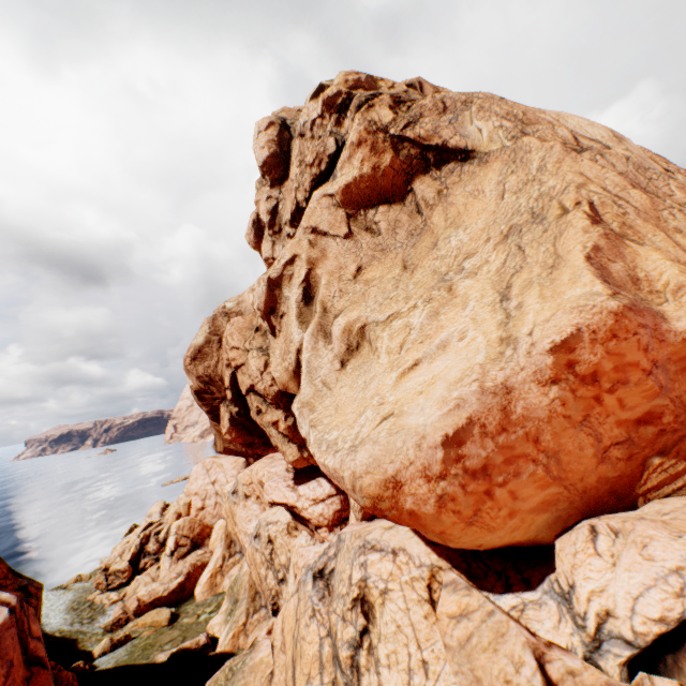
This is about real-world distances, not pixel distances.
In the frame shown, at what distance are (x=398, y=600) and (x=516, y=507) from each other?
406cm

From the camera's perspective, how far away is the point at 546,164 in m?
12.1

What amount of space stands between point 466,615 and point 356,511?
5.43 meters

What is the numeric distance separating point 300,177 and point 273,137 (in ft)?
10.5

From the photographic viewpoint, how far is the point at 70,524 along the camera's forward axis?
62062mm

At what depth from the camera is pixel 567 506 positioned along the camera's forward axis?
8344 mm

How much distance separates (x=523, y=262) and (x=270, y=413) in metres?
11.7

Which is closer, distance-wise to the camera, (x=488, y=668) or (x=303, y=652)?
(x=488, y=668)

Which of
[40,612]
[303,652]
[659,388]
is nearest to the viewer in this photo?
[659,388]

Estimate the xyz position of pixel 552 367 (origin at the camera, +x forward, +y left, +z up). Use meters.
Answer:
(7.43, -4.54, -0.52)

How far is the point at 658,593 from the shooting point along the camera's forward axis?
613cm

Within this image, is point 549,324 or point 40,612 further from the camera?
point 40,612

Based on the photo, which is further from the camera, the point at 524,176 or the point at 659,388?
the point at 524,176

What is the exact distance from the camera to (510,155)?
13.8m

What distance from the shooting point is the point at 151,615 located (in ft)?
93.0

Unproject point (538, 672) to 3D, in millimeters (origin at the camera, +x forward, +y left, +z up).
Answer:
(6266, -3573, -6021)

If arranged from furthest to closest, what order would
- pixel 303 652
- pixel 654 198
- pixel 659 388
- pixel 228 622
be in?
pixel 228 622 → pixel 654 198 → pixel 303 652 → pixel 659 388

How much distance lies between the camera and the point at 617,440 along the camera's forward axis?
322 inches

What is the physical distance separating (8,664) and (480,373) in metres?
15.4

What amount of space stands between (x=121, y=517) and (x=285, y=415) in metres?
65.0

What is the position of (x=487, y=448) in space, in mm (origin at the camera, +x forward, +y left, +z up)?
(7492, -3149, -2306)

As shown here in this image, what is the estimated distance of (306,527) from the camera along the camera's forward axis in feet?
71.2

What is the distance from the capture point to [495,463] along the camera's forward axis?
296 inches
